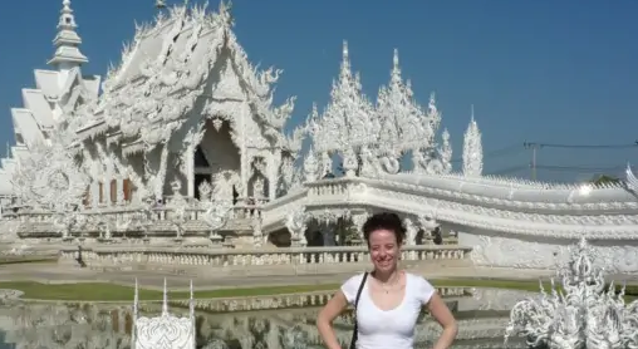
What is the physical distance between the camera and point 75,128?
46.3 meters

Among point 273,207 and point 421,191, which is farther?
point 273,207

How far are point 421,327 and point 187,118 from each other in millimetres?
25124

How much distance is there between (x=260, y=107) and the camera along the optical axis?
1500 inches

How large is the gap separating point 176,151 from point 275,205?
589 centimetres

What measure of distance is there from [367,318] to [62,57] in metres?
61.6

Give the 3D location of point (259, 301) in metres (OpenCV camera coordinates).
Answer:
(-1.07, 2.29, 15.30)

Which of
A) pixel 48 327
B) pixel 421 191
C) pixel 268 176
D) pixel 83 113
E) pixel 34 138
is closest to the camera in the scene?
pixel 48 327

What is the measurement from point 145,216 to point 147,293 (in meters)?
17.7

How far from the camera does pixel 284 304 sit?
14.9 meters

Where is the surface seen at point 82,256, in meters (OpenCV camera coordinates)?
(-7.80, 2.71, 27.94)

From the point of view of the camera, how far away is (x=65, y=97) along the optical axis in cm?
5594

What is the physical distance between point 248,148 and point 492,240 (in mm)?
16250

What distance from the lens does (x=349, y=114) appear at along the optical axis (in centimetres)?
3278

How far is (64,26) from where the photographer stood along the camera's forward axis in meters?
64.0

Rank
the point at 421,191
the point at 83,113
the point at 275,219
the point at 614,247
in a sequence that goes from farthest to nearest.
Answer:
the point at 83,113 → the point at 275,219 → the point at 421,191 → the point at 614,247

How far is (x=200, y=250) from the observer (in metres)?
22.0

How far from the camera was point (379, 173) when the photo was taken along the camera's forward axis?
93.4ft

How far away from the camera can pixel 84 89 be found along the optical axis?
56.5 metres

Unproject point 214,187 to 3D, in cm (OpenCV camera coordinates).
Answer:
(-496, 62, 4028)

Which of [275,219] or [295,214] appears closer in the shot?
[295,214]

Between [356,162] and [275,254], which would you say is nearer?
[275,254]

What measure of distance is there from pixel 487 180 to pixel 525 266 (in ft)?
12.7
